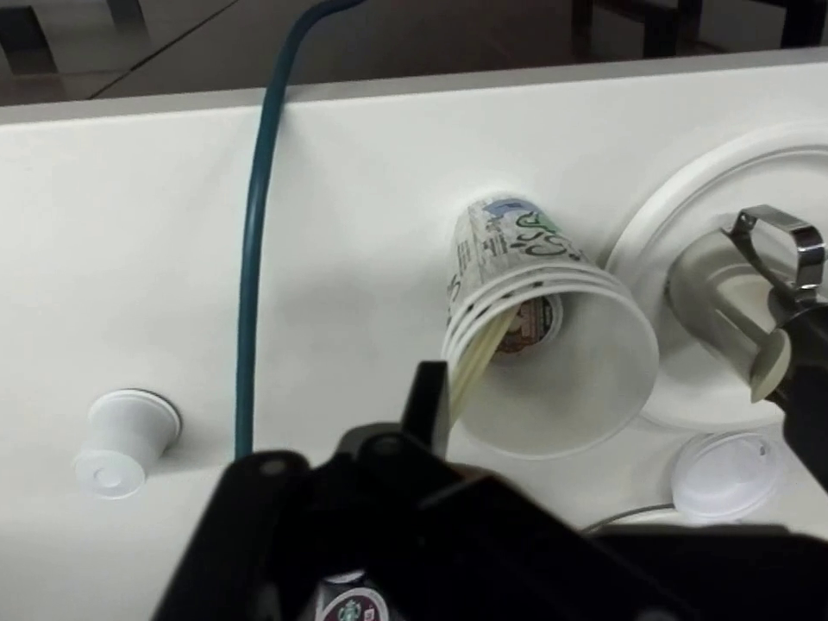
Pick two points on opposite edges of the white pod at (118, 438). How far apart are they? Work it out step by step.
Actual span: about 5.1 cm
Opposite edges: (88, 414), (154, 466)
Span in pixels = sqrt((154 - 88)^2 + (466 - 414)^2) = 84 px
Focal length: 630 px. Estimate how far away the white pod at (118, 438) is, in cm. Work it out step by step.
Distance from the camera = focal length * actual span / span in pixels = 630 * 5.1 / 84 = 38.2 cm
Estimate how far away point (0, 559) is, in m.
0.43
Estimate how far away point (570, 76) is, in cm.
33.2
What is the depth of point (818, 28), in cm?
43.1
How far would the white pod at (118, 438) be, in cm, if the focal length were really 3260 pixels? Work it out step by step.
Distance from the camera = focal length * actual span / span in pixels = 3260 * 5.1 / 84 = 197.9 cm
